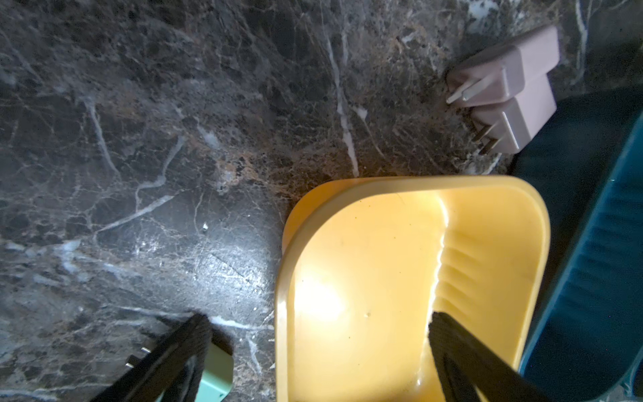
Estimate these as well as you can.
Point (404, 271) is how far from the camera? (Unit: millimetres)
~191 mm

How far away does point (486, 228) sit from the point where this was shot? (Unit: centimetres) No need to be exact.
~16 cm

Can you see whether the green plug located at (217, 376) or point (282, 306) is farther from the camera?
the green plug located at (217, 376)

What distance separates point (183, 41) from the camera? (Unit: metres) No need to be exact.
~0.12 m

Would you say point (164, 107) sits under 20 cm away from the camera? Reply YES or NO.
YES

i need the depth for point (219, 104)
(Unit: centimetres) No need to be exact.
~13 cm

